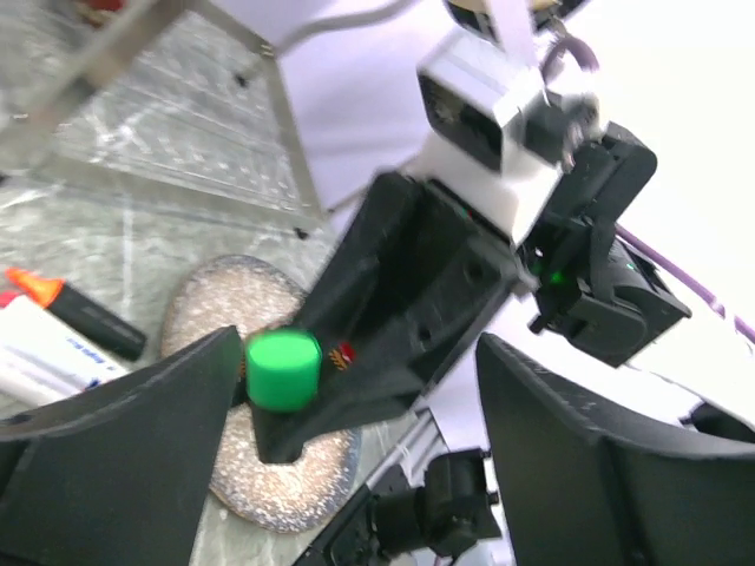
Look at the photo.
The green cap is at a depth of 161 mm.
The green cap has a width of 25 mm.
